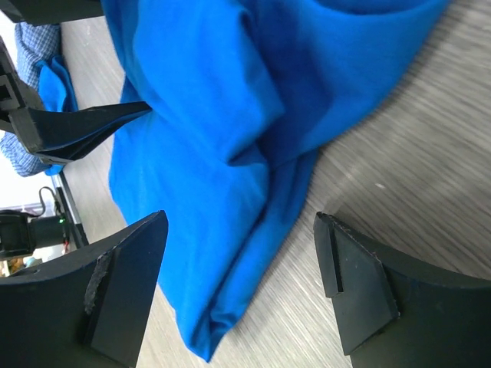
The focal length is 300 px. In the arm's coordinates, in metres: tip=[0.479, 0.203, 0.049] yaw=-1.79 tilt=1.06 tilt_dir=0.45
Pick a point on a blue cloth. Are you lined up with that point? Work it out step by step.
Blue cloth: pixel (249, 83)
Where the gripper would land if lowered vertically: (255, 216)
Gap right in the picture ≈ 0.014 m
Gap up in the picture ≈ 0.062 m
Picture right, in the arm's axes = (cos(yaw), sin(yaw)) = (cos(-1.79), sin(-1.79)) = (-0.217, -0.976)
Picture up, in the arm's axes = (-sin(yaw), cos(yaw)) = (0.976, -0.217)
Move = gap right × picture right + gap up × picture up = 0.014 × (-0.217, -0.976) + 0.062 × (0.976, -0.217) = (0.057, -0.027) m
Goal = tip + move = (0.479, 0.203) + (0.057, -0.027) = (0.536, 0.176) m
Distance to move = √(0.057² + (-0.027)²) = 0.063 m
Lined up (within 0.02 m)? 0.063 ≥ 0.02, so no
